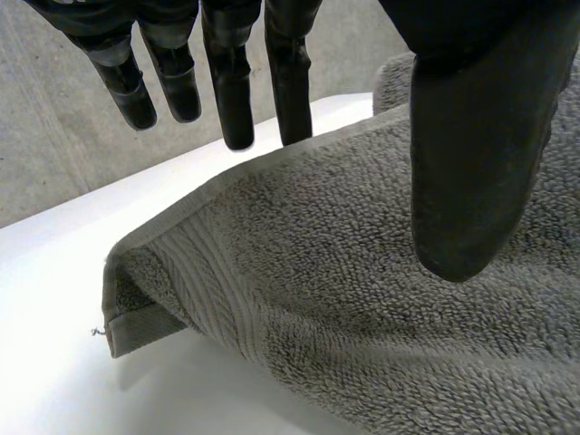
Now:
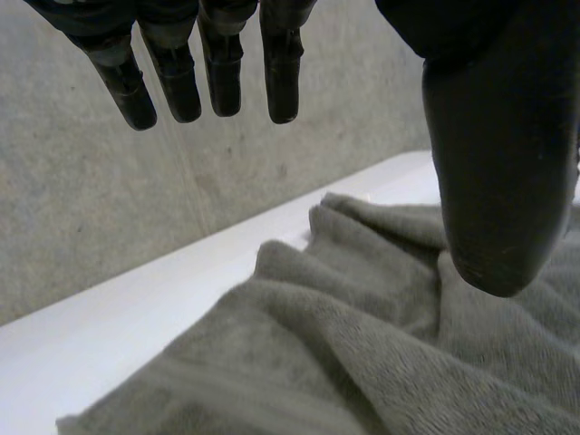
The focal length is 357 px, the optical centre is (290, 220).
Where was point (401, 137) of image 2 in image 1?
[324, 78]
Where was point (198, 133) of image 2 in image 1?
[56, 57]
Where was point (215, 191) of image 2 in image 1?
[90, 135]
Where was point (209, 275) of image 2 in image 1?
[69, 241]
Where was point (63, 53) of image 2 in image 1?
out of view
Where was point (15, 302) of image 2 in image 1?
out of view
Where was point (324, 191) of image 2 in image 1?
hidden
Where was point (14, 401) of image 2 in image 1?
out of view
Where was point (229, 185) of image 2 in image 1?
[111, 128]
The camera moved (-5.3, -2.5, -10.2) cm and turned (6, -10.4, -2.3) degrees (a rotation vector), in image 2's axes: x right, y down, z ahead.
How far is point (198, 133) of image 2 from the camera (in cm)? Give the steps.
Same point in image 1: (56, 57)
Lens distortion: small
With the camera's turn undone = (56, 57) rotated by (-6, 10.4, 2.3) degrees = (151, 106)
Disparity in x = 151 − 198 = -47 px
Pixels from centre = 151 − 290 = -139 px
Depth = (focal length × move right − pixels from centre × move ahead) / disparity = (357 × (-5.3) − (-139) × (-10.2)) / (-47) = (-1892.1 − 1417.8) / (-47) = -3309.9 / (-47) = 70.4 cm
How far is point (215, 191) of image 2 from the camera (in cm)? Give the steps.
Same point in image 1: (90, 135)
Lens distortion: small
With the camera's turn undone = (90, 135) rotated by (-6, 10.4, 2.3) degrees = (173, 173)
Disparity in x = 173 − 215 = -42 px
Pixels from centre = 173 − 290 = -117 px
Depth = (focal length × move right − pixels from centre × move ahead) / disparity = (357 × (-5.3) − (-117) × (-10.2)) / (-42) = (-1892.1 − 1193.4) / (-42) = -3085.5 / (-42) = 73.5 cm
